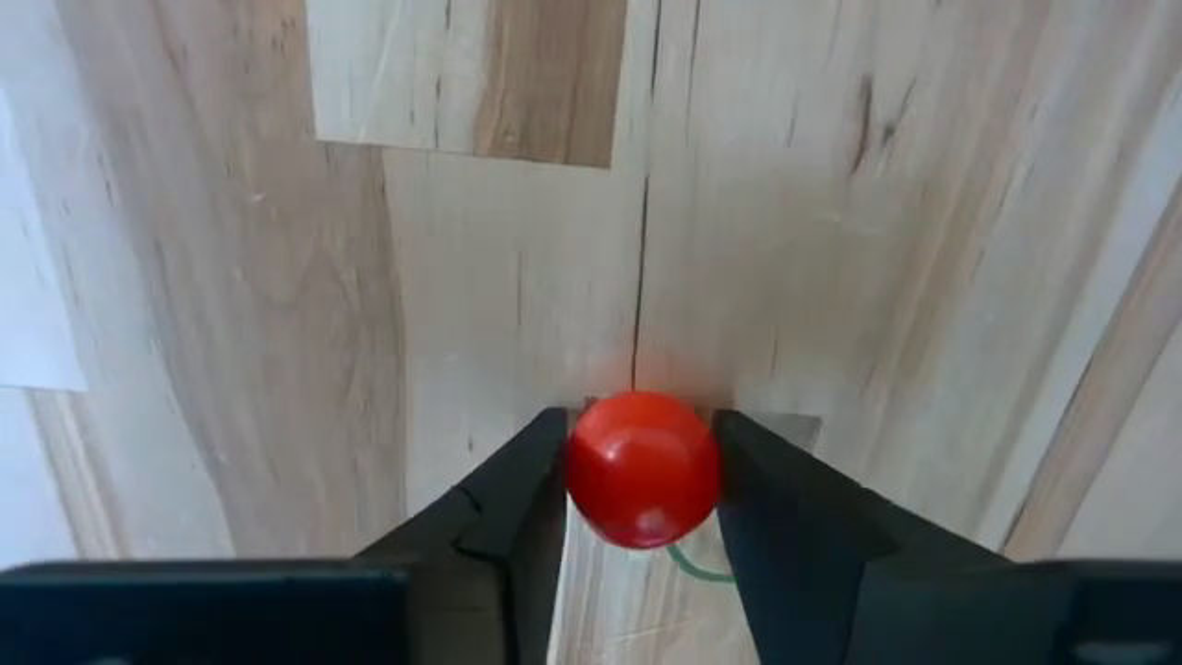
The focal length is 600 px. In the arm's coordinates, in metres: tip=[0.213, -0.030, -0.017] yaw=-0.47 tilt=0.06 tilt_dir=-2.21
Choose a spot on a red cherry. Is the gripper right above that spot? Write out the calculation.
Red cherry: pixel (641, 459)
Spot straight below the gripper: (650, 441)
Offset right in the picture: about -0.003 m
Offset up in the picture: about 0.008 m (measured in the arm's xy plane; from this camera angle, the point appears below the landing spot)
Picture right, in the arm's axes = (cos(yaw), sin(yaw)) = (cos(-0.47), sin(-0.47)) = (0.892, -0.453)
Picture up, in the arm's axes = (-sin(yaw), cos(yaw)) = (0.453, 0.892)
Move = offset right * picture right + offset up * picture up = -0.003 * (0.892, -0.453) + 0.008 * (0.453, 0.892) = (0.001, 0.008) m
Goal = tip + move = (0.213, -0.030) + (0.001, 0.008) = (0.214, -0.022) m
Distance to move = sqrt(0.001^2 + 0.008^2) = 0.008 m
Lined up (within 0.02 m)? 0.008 < 0.02, so yes
